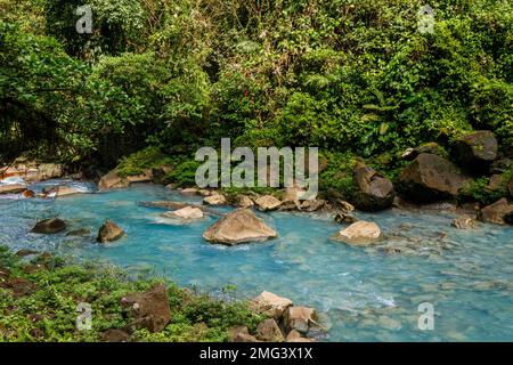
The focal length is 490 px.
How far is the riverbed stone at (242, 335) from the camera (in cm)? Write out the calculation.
Edges: (228, 339), (257, 339)
True size ≈ 33.5 cm
Apparent size = 257 - 228 = 29 px
Distance from the camera = focal length × true size / apparent size = 490 × 33.5 / 29 = 566.0 cm
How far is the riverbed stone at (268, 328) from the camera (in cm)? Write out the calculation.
Edges: (255, 334), (283, 334)
True size ≈ 32.8 cm
Apparent size = 283 - 255 = 28 px
Distance from the camera = focal length × true size / apparent size = 490 × 32.8 / 28 = 574.0 cm
